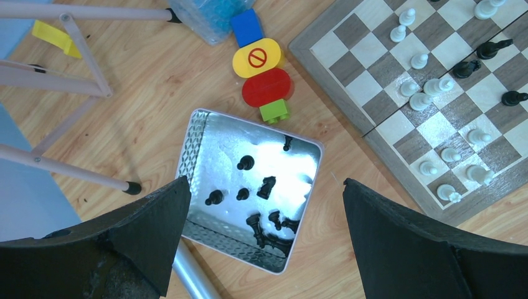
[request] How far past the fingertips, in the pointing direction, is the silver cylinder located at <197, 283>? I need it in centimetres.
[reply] 1.3 cm more.
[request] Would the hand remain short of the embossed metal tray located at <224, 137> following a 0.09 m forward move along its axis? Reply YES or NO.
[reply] YES
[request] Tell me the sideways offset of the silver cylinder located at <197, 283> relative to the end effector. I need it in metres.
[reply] It's 0.100 m left.
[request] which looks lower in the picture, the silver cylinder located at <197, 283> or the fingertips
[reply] The silver cylinder located at <197, 283> is lower in the picture.
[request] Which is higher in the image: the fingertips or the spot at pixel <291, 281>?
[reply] In the image, the fingertips appear higher than the spot at pixel <291, 281>.
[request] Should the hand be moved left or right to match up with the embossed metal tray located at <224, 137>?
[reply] Going by the photo, left.
